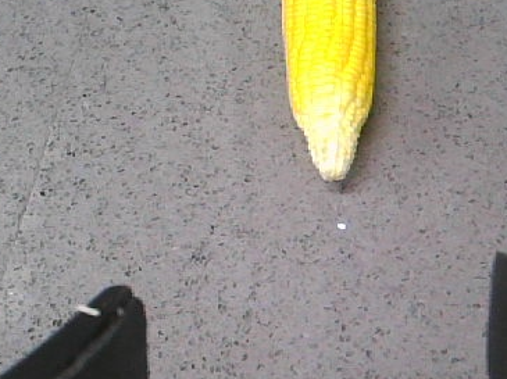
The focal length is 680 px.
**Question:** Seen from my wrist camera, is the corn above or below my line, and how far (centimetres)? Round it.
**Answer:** 1 centimeter up

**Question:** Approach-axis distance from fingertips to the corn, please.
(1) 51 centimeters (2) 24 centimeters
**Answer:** 2

